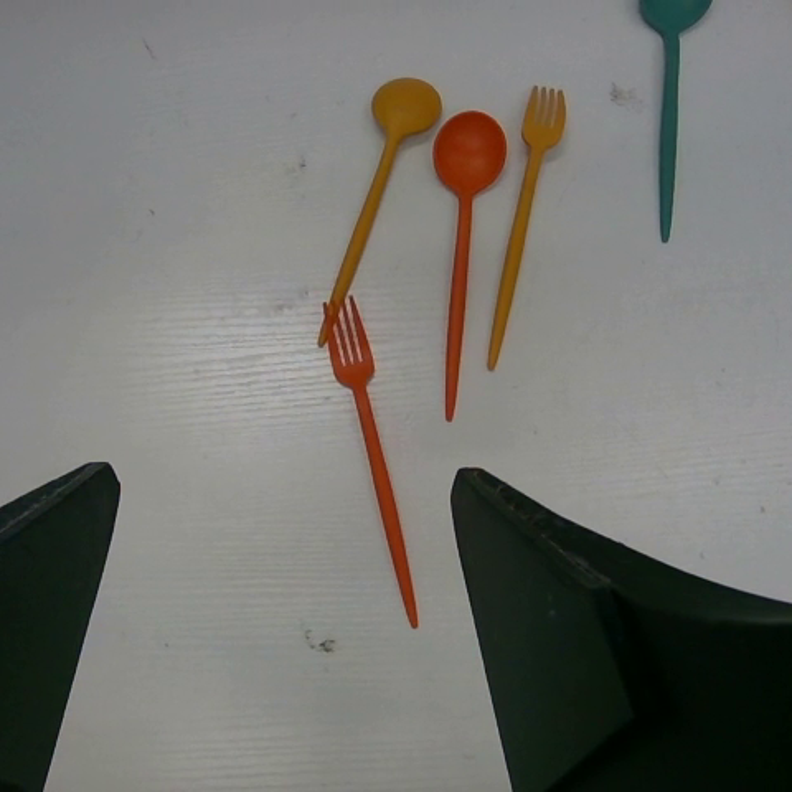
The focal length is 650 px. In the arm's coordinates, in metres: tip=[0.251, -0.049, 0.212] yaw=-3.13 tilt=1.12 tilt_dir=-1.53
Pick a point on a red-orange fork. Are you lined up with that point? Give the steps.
Red-orange fork: pixel (377, 461)
Where the gripper would land if lowered vertically: (324, 528)
Error right in the picture ≈ 0.027 m
Error up in the picture ≈ 0.034 m
Picture right, in the arm's axes = (cos(yaw), sin(yaw)) = (cos(-3.13), sin(-3.13)) = (-1.000, -0.012)
Picture up, in the arm's axes = (-sin(yaw), cos(yaw)) = (0.012, -1.000)
Move = error right * picture right + error up * picture up = 0.027 * (-1.000, -0.012) + 0.034 * (0.012, -1.000) = (-0.027, -0.034) m
Goal = tip + move = (0.251, -0.049) + (-0.027, -0.034) = (0.224, -0.083) m
Length of the move = sqrt((-0.027)^2 + (-0.034)^2) = 0.043 m
Lined up (within 0.02 m)? 0.043 >= 0.02, so no
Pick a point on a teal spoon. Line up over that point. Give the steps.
Teal spoon: pixel (669, 116)
Where the gripper would land if lowered vertically: (324, 528)
Error right in the picture ≈ 0.200 m
Error up in the picture ≈ 0.231 m
Picture right, in the arm's axes = (cos(yaw), sin(yaw)) = (cos(-3.13), sin(-3.13)) = (-1.000, -0.012)
Picture up, in the arm's axes = (-sin(yaw), cos(yaw)) = (0.012, -1.000)
Move = error right * picture right + error up * picture up = 0.200 * (-1.000, -0.012) + 0.231 * (0.012, -1.000) = (-0.197, -0.233) m
Goal = tip + move = (0.251, -0.049) + (-0.197, -0.233) = (0.054, -0.282) m
Length of the move = sqrt((-0.197)^2 + (-0.233)^2) = 0.305 m
Lined up before the move (within 0.02 m)? 0.305 >= 0.02, so no
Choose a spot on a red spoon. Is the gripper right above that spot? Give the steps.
Red spoon: pixel (461, 248)
Where the gripper would land if lowered vertically: (324, 528)
Error right in the picture ≈ 0.078 m
Error up in the picture ≈ 0.152 m
Picture right, in the arm's axes = (cos(yaw), sin(yaw)) = (cos(-3.13), sin(-3.13)) = (-1.000, -0.012)
Picture up, in the arm's axes = (-sin(yaw), cos(yaw)) = (0.012, -1.000)
Move = error right * picture right + error up * picture up = 0.078 * (-1.000, -0.012) + 0.152 * (0.012, -1.000) = (-0.076, -0.153) m
Goal = tip + move = (0.251, -0.049) + (-0.076, -0.153) = (0.175, -0.202) m
Length of the move = sqrt((-0.076)^2 + (-0.153)^2) = 0.171 m
Lined up (within 0.02 m)? 0.171 >= 0.02, so no
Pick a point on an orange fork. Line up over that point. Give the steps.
Orange fork: pixel (523, 216)
Where the gripper would land if lowered vertically: (324, 528)
Error right in the picture ≈ 0.113 m
Error up in the picture ≈ 0.170 m
Picture right, in the arm's axes = (cos(yaw), sin(yaw)) = (cos(-3.13), sin(-3.13)) = (-1.000, -0.012)
Picture up, in the arm's axes = (-sin(yaw), cos(yaw)) = (0.012, -1.000)
Move = error right * picture right + error up * picture up = 0.113 * (-1.000, -0.012) + 0.170 * (0.012, -1.000) = (-0.111, -0.171) m
Goal = tip + move = (0.251, -0.049) + (-0.111, -0.171) = (0.140, -0.220) m
Length of the move = sqrt((-0.111)^2 + (-0.171)^2) = 0.204 m
Lined up before the move (within 0.02 m)? 0.204 >= 0.02, so no
